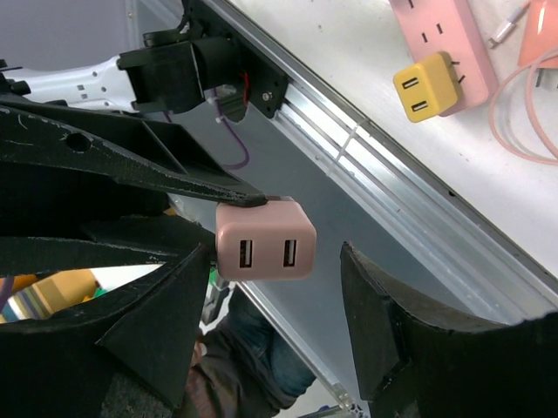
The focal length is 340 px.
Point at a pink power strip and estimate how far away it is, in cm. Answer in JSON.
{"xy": [440, 44], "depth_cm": 26.2}
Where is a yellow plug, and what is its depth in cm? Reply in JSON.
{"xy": [425, 84], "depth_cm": 24.0}
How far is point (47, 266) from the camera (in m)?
0.154
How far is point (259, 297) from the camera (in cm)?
80.9
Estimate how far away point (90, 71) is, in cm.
38.7
